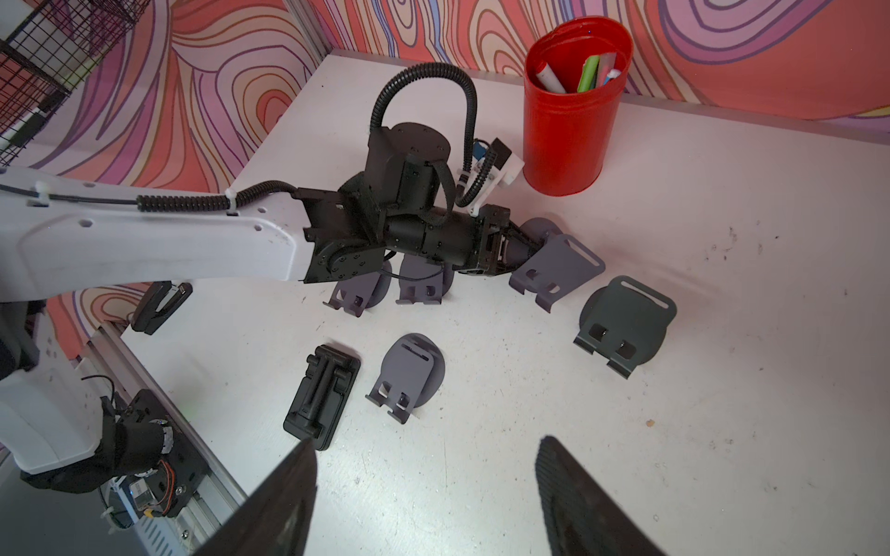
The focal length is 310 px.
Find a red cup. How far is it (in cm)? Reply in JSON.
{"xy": [570, 120], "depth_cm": 33.3}
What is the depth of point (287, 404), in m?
0.44
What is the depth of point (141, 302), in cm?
54.3
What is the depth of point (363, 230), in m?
0.31
